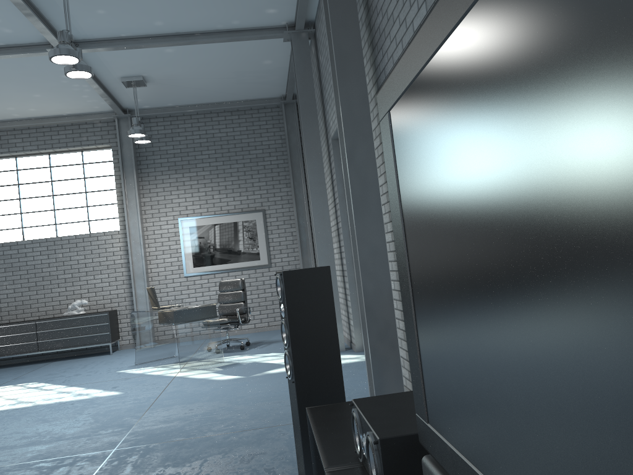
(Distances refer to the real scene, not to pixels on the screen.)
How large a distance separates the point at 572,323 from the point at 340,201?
5.87m

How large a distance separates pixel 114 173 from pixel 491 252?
31.9 ft

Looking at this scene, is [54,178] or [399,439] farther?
[54,178]

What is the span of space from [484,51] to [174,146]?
9365 mm

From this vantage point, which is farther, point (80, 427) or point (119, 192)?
point (119, 192)

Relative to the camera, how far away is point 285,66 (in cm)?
810

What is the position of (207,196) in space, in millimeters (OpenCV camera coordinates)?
(-1894, -703, 9515)

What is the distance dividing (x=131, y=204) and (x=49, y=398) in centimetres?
418

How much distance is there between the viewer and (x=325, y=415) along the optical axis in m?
2.05

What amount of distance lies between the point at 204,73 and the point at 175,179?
218cm

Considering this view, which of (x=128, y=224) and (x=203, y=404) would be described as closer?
(x=203, y=404)

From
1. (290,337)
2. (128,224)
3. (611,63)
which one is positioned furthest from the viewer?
(128,224)

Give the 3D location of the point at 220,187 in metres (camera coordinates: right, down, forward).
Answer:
(-1.67, -0.87, 9.55)

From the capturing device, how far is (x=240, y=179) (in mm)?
9590

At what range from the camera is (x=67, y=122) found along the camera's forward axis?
30.1 feet

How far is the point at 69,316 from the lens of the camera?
8.66m

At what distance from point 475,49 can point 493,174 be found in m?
0.15

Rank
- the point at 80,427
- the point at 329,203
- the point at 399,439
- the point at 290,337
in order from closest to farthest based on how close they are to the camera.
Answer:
the point at 399,439 → the point at 290,337 → the point at 80,427 → the point at 329,203

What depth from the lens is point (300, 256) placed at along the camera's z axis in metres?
9.31

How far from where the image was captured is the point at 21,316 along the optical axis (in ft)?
29.9

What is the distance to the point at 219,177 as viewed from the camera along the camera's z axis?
955 cm

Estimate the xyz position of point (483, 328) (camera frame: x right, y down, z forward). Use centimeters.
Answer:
(22, 12, 73)

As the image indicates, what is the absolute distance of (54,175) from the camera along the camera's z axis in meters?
9.49
